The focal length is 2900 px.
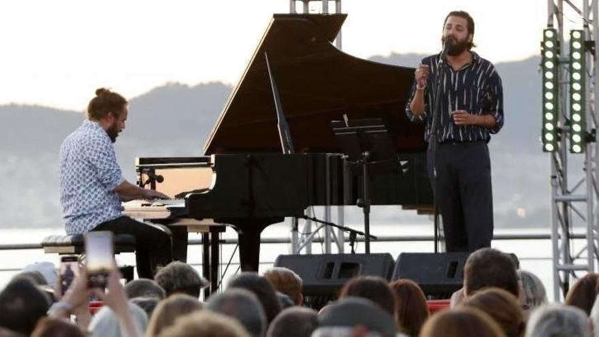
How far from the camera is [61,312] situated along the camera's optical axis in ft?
27.2

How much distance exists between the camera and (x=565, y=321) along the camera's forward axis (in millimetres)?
7844

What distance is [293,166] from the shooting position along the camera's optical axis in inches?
757

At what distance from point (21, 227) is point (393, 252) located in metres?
4.89

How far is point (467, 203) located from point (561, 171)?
11.8ft

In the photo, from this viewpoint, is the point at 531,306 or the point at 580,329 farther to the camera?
the point at 531,306

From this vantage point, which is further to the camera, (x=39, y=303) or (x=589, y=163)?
(x=589, y=163)

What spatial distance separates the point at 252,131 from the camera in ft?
71.6

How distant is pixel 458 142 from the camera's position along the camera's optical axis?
1695 centimetres

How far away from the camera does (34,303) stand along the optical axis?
9.23 metres

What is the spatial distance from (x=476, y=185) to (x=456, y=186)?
0.26m

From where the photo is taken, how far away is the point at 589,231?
20.3 meters

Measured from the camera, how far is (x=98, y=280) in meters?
7.54

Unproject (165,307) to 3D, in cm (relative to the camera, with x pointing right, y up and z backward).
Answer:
(-39, -40, -835)

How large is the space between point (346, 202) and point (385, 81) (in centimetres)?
196

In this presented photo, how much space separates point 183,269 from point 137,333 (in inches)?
195

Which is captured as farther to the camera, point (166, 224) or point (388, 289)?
point (166, 224)

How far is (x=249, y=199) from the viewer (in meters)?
19.2

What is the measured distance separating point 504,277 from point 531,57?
21.1 meters

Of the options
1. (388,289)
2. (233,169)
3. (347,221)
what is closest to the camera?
(388,289)

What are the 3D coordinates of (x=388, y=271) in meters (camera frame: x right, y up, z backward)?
(0.49, -0.57, -15.95)

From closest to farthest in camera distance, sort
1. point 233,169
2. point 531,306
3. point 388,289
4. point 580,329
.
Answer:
point 580,329
point 388,289
point 531,306
point 233,169

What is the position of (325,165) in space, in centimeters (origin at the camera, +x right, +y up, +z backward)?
(17, 2, -1928)
